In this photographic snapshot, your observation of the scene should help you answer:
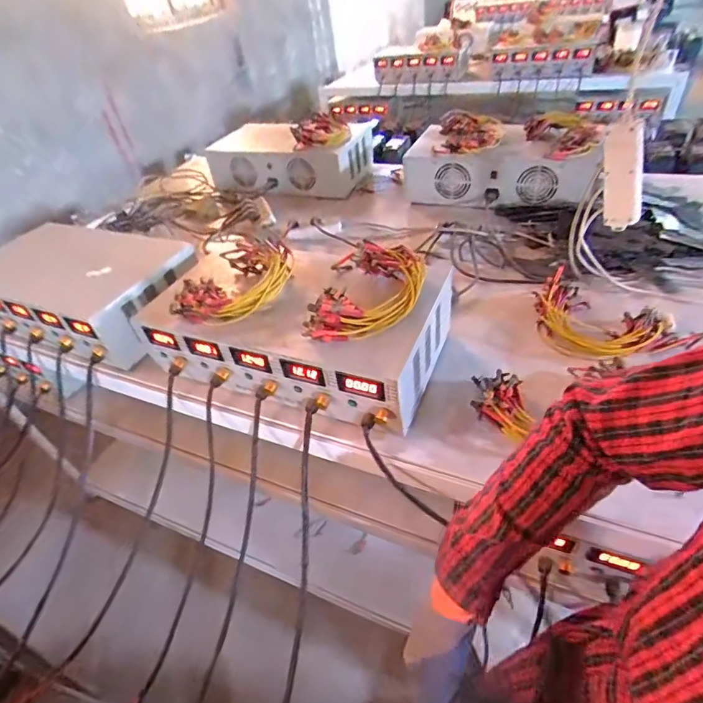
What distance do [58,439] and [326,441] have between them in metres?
1.313

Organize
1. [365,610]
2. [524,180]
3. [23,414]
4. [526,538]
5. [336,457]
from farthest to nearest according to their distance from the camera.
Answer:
[23,414]
[365,610]
[524,180]
[336,457]
[526,538]

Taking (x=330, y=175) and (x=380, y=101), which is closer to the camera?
(x=330, y=175)

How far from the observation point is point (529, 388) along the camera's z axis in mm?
726

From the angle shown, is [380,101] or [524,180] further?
[380,101]

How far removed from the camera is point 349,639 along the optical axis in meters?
1.306

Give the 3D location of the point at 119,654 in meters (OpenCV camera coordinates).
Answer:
(-0.712, 0.930, 1.341)

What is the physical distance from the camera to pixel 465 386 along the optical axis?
0.751 meters

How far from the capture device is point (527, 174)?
1158 mm

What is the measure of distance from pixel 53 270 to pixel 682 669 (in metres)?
1.155

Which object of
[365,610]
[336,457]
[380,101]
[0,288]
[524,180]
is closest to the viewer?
[336,457]

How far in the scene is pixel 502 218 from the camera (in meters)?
1.246

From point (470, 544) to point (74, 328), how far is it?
812mm

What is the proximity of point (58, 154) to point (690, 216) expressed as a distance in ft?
8.291

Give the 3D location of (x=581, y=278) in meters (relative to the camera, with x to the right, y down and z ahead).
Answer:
(0.492, -0.157, 0.935)

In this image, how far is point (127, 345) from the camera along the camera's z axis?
87.0 centimetres

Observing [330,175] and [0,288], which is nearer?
[0,288]

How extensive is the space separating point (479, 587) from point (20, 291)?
102.0 centimetres

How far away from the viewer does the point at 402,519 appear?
83.3 centimetres

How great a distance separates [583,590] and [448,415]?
35.7 centimetres

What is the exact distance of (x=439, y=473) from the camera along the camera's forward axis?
0.649m

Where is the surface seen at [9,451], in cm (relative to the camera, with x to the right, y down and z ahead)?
(-116.9, 34.3, 148.9)

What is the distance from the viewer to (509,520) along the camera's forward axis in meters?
0.441
